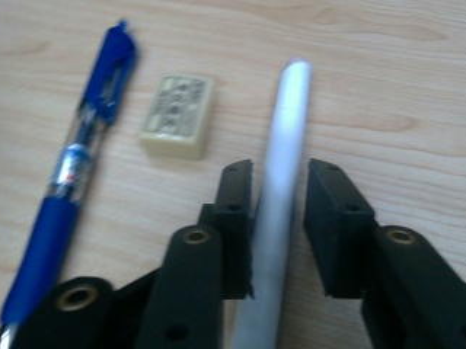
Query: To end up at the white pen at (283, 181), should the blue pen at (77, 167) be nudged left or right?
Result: Right
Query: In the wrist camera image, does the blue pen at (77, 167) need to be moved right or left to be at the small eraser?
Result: Right
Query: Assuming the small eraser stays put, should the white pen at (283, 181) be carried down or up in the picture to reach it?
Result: Up
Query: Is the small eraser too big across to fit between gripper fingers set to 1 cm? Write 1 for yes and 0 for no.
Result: 1
